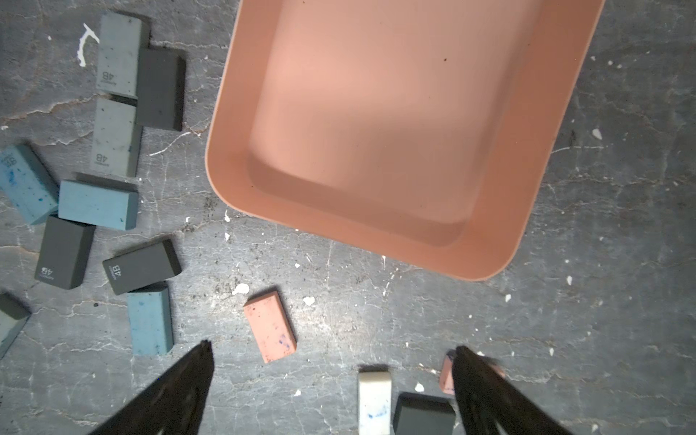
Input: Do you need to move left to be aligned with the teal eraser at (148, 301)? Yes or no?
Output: Yes
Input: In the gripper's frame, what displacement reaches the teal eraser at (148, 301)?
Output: 13.3 centimeters to the left; 3.8 centimeters down; 6.6 centimeters forward
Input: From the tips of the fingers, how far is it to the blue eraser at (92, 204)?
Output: 18.7 centimeters
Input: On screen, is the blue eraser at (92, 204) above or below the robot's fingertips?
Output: Above
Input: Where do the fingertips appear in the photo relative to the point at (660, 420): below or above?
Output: Above
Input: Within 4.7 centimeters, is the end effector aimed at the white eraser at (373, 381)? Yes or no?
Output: No
